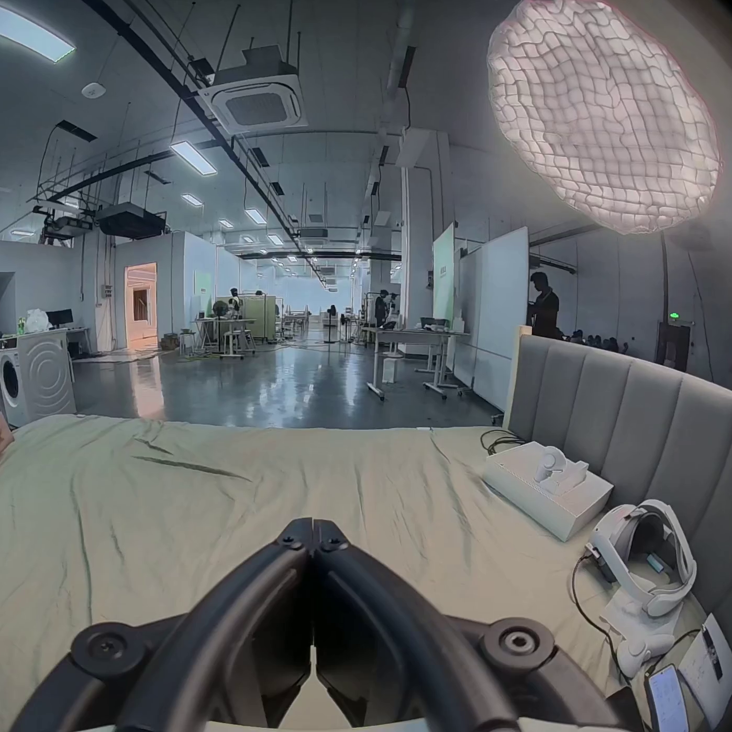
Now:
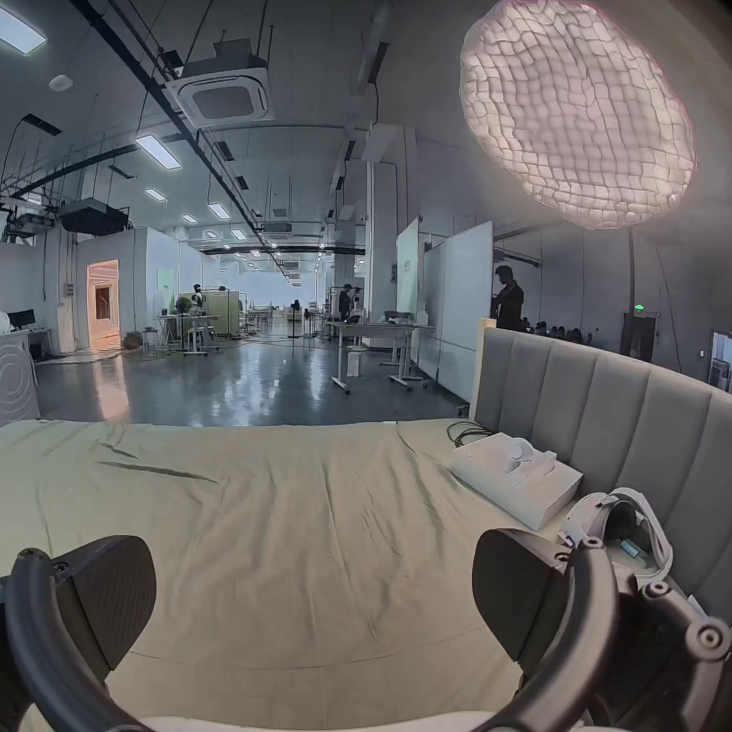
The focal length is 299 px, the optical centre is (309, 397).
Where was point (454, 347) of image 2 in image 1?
[490, 355]
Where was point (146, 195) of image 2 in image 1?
[183, 200]
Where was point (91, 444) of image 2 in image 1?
[127, 439]
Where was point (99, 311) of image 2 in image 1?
[137, 312]
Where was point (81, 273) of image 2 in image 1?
[119, 275]
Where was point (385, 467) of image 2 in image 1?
[417, 472]
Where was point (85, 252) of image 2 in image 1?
[122, 254]
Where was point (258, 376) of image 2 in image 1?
[293, 380]
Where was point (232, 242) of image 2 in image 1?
[268, 247]
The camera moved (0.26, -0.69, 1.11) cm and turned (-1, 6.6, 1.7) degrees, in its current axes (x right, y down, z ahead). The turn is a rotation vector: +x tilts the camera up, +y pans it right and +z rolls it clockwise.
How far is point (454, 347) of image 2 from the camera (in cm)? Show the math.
Same point in image 1: (490, 355)
Lens distortion: too large to triangulate
Estimated depth ~ 303.5 cm
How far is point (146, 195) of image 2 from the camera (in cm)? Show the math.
Same point in image 1: (183, 200)
Lens distortion: too large to triangulate
Estimated depth ~ 564.5 cm
